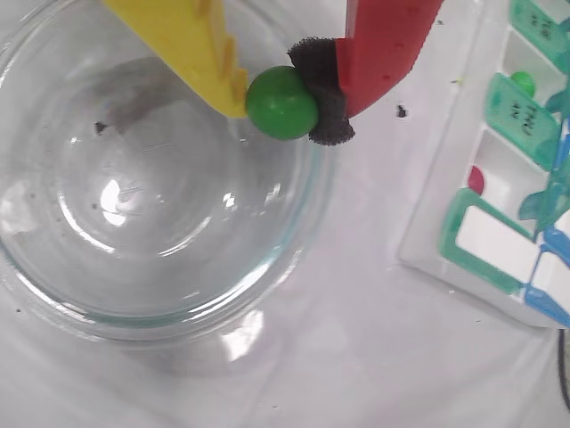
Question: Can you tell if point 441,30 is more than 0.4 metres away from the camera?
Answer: no

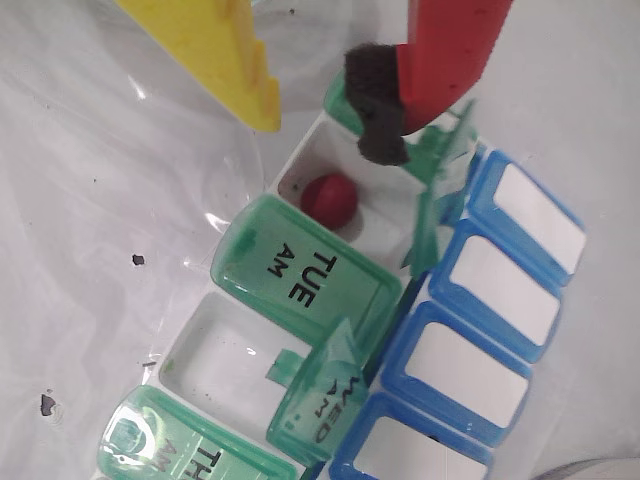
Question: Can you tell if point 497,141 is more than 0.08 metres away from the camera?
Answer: yes

